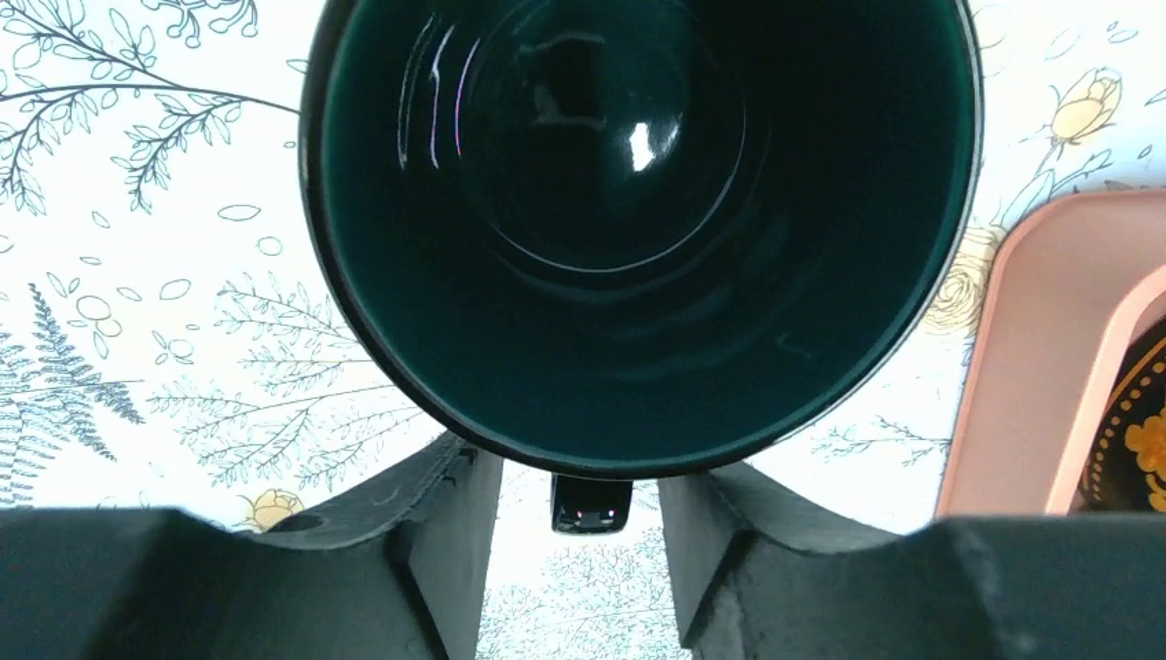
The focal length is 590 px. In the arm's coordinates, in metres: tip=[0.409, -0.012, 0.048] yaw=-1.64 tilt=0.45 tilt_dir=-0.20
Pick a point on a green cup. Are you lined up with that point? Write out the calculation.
Green cup: pixel (637, 189)
Where the gripper would land: (577, 410)
Error right in the picture ≈ 0.015 m
Error up in the picture ≈ 0.051 m
Picture right, in the arm's axes = (cos(yaw), sin(yaw)) = (cos(-1.64), sin(-1.64)) = (-0.069, -0.998)
Picture up, in the arm's axes = (-sin(yaw), cos(yaw)) = (0.998, -0.069)
Move = error right * picture right + error up * picture up = 0.015 * (-0.069, -0.998) + 0.051 * (0.998, -0.069) = (0.050, -0.018) m
New position = tip + move = (0.409, -0.012) + (0.050, -0.018) = (0.459, -0.030) m
Length of the move = sqrt(0.050^2 + (-0.018)^2) = 0.053 m
Lined up (within 0.02 m)? 0.053 >= 0.02, so no
